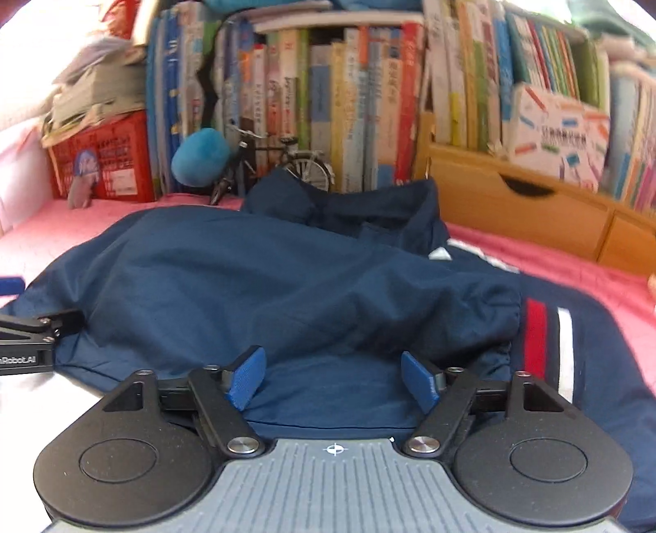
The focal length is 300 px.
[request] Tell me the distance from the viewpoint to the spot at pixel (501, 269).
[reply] 208 millimetres
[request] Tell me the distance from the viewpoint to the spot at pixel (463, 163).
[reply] 287 millimetres
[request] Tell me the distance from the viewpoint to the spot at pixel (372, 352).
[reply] 167 millimetres
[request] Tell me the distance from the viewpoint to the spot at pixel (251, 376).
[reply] 114 millimetres
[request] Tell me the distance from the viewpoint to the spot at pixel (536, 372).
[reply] 133 millimetres
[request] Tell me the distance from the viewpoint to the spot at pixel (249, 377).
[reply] 112 millimetres
